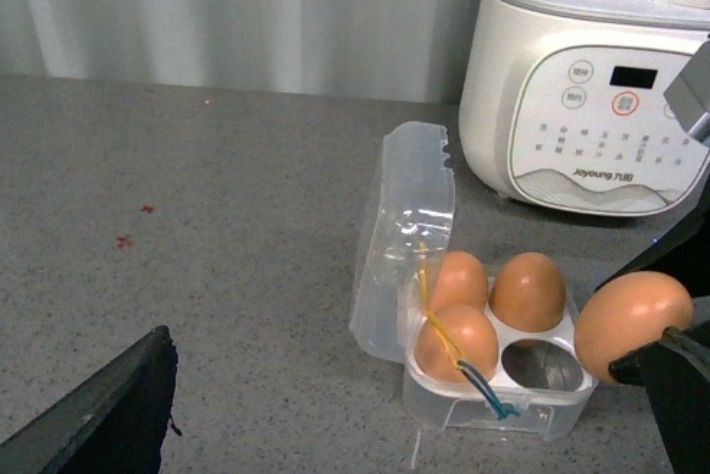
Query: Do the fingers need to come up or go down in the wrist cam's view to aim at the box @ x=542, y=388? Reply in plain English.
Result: Move down in the image.
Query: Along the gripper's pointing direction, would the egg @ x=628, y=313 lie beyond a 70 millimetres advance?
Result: yes
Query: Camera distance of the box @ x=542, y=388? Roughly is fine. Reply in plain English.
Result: It's 310 millimetres away.
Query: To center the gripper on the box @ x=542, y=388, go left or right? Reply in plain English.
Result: My answer: right.
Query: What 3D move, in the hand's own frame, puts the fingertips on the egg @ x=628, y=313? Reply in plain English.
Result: It's 102 millimetres right, 79 millimetres down and 109 millimetres forward.
